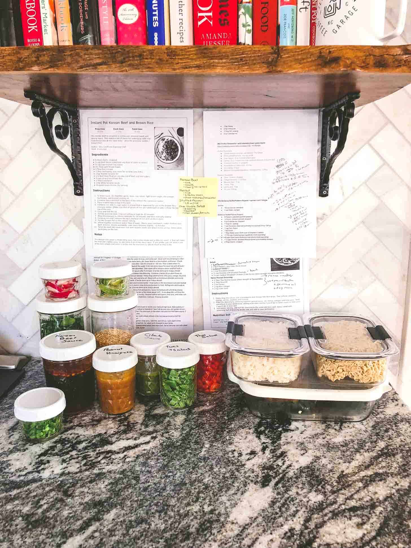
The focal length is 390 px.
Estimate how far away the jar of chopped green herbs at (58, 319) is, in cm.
95.1
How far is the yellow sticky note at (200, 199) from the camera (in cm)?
103.7
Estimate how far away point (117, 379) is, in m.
0.866
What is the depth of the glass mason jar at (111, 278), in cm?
93.2
